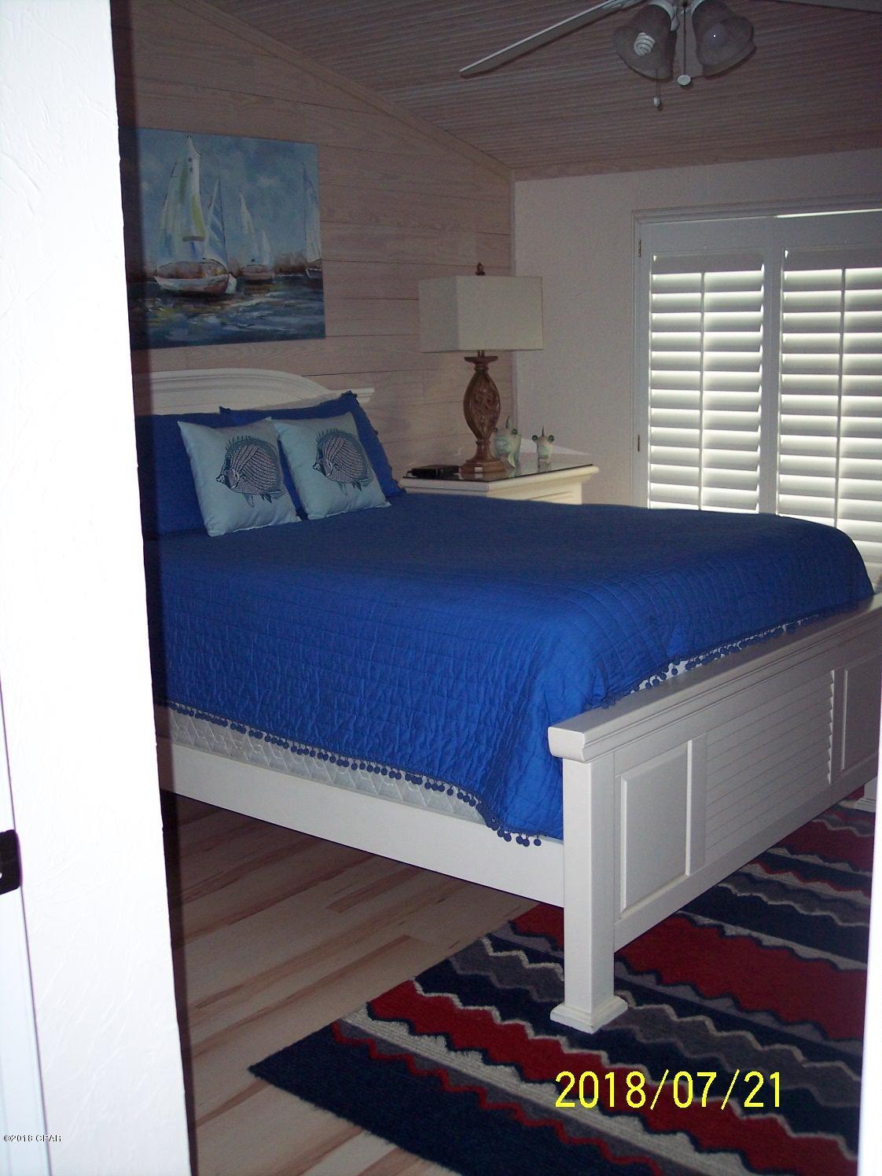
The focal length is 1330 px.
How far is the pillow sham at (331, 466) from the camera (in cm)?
440.0
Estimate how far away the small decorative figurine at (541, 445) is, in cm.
567.8
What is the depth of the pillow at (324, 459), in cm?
440.0
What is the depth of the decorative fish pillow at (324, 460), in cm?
440.0
